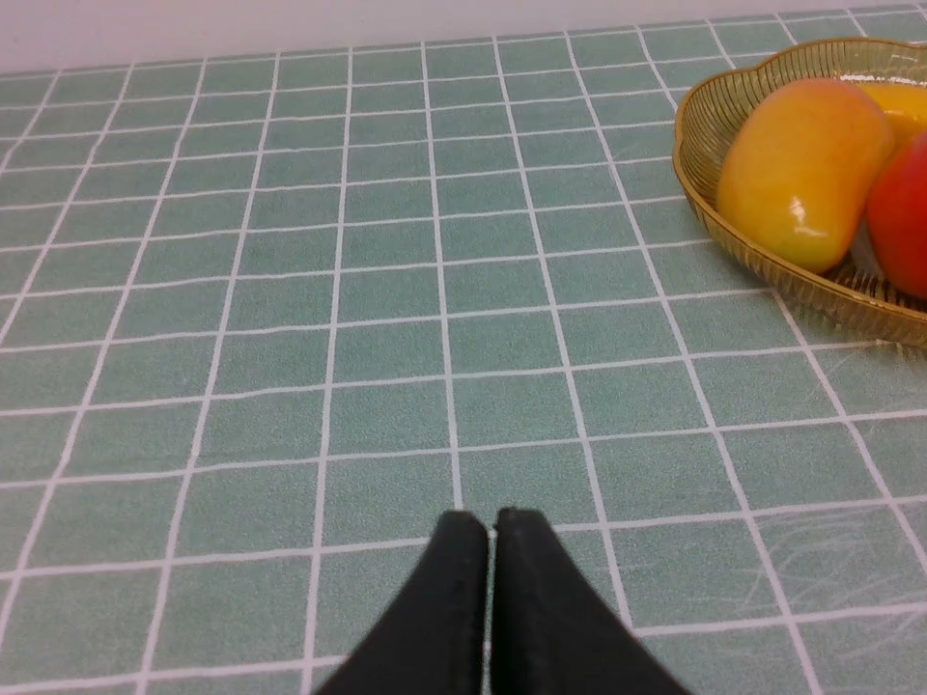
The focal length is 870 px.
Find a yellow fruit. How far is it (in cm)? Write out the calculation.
Position in the image: (809, 152)
Opposite edges: (737, 136), (867, 193)
Span in the image = √((867 − 737)² + (193 − 136)²) = 142 px
Physical span ≈ 5.8 cm
Distance from the camera = focal length × physical span / span in the image = 870 × 5.8 / 142 = 35.5 cm
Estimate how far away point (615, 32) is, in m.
0.55
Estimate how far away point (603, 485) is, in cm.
29.2
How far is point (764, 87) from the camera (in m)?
0.44
